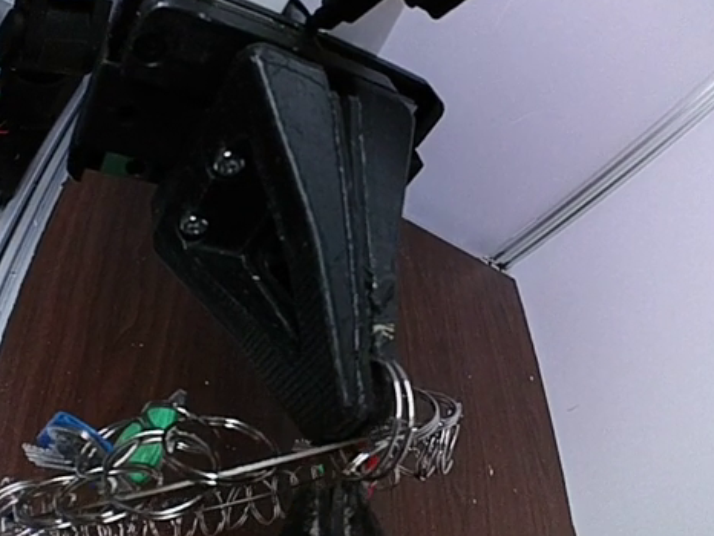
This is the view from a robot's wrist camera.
Depth ordering question: the spot at (141, 409) in front of the spot at (405, 307) relative to the camera? Answer yes or no. Answer: yes
Is the spot at (498, 204) or is the spot at (495, 58) the farther one from the camera? Answer: the spot at (498, 204)
Estimate the real-world distance between the spot at (604, 356) and the spot at (419, 242). I need it in cm. Answer: 32.6 centimetres
Quick one: depth of the spot at (604, 356)? I need it in cm. Answer: 70.5 centimetres
I'm trying to tell which is farther from the camera, the spot at (391, 45) or the spot at (419, 242). Answer: the spot at (419, 242)
If you stretched a string from the spot at (141, 409) straight to the spot at (391, 45), how long would it be? I need it in cm. Answer: 50.5 centimetres
What is the distance between the spot at (495, 58) and the spot at (498, 204), measured point to point? I need it in cm. Answer: 27.0 centimetres
